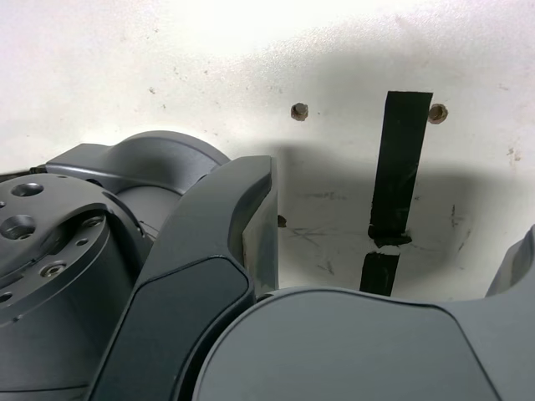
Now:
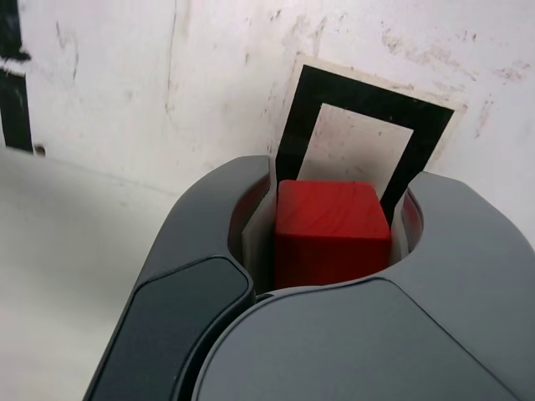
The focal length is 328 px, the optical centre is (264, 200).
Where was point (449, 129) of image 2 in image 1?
out of view
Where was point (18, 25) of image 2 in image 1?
[407, 214]
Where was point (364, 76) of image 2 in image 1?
out of view
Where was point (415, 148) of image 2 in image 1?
out of view
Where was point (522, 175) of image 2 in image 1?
out of view
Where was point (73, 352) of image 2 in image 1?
out of view
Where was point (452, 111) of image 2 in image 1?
out of view
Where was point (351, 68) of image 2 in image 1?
out of view
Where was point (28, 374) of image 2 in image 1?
out of view
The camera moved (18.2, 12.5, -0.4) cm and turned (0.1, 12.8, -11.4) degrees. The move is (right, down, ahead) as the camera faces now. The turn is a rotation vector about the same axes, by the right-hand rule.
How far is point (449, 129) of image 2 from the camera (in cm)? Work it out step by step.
Match in image 1: out of view, so can't triangulate
Depth by eye ≈ 20.4 cm
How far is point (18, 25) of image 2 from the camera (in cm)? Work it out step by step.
Match in image 1: (407, 214)
Lens distortion: small
Corrected for the turn = (407, 214) rotated by (-0.1, -12.8, 11.4) degrees = (322, 233)
Shift in x = 322 - 18 = 304 px
Pixels from centre = 322 - 264 = 58 px
Depth = (focal length · move right - pixels from centre · move ahead) / shift = (328 · 18.2 - 58 · (-0.4)) / 304 = (5969.6 - (-23.2)) / 304 = 5992.8 / 304 = 19.7 cm
